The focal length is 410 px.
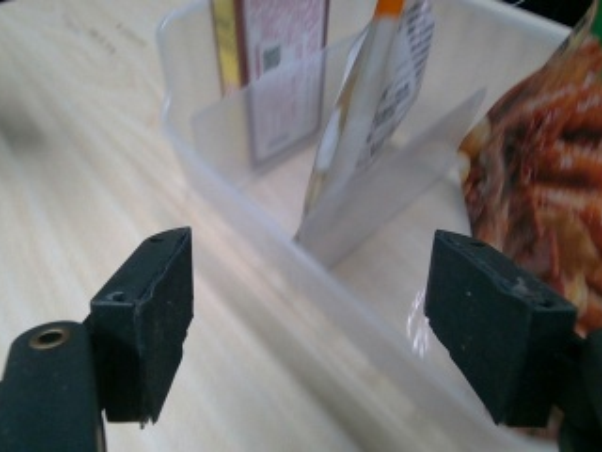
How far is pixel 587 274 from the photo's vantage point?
14.2 cm

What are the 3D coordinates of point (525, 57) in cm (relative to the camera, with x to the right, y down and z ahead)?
(10.5, -7.9, 19.9)

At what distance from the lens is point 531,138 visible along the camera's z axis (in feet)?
0.560

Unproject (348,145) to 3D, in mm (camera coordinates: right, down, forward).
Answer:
(18, -31, 162)

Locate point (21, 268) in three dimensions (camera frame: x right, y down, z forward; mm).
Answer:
(-150, 23, 208)

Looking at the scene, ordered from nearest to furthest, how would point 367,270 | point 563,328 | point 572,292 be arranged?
point 563,328 → point 572,292 → point 367,270

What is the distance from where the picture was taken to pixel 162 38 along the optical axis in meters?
0.197

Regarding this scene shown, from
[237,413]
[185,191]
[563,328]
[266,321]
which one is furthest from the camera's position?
[185,191]

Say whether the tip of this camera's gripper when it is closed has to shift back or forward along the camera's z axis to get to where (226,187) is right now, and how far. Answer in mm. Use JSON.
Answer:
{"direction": "forward", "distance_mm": 69}

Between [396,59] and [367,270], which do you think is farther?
[367,270]

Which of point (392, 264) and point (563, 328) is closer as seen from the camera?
point (563, 328)

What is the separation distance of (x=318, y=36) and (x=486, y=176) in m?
0.113

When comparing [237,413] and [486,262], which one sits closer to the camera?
[486,262]

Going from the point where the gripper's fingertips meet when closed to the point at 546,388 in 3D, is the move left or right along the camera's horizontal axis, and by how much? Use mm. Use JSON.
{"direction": "right", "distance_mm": 42}

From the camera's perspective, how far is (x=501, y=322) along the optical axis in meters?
0.076

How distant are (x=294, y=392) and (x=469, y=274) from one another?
0.381 ft

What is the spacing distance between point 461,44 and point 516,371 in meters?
0.192

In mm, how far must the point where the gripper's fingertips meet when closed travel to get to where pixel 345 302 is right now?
78

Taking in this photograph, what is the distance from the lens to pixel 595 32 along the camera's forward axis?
0.494ft

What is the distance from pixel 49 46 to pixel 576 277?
41.3 centimetres

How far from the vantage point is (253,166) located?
0.815ft

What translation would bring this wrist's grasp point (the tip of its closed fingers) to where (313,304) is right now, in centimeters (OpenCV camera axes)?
(0.5, 3.2, 9.0)

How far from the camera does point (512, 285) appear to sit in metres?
0.076

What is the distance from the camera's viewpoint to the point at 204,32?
210mm

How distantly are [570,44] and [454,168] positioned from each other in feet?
0.338

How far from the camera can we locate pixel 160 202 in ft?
0.786

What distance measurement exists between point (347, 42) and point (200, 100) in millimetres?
90
